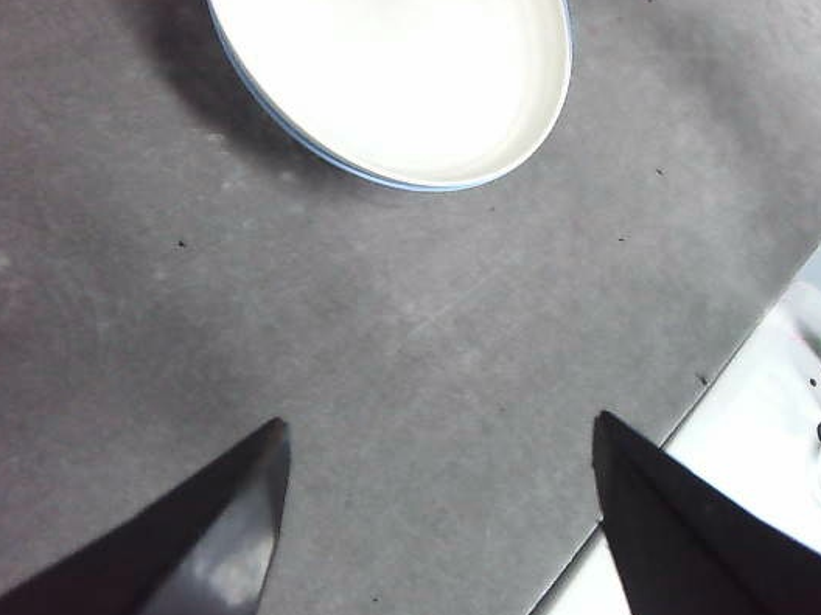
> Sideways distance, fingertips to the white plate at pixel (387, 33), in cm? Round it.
3 cm left
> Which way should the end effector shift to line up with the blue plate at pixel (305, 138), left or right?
left
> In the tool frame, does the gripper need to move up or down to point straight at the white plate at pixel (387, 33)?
up
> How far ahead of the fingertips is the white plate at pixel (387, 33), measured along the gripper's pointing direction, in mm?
340 mm
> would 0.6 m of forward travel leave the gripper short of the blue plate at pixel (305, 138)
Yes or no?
no
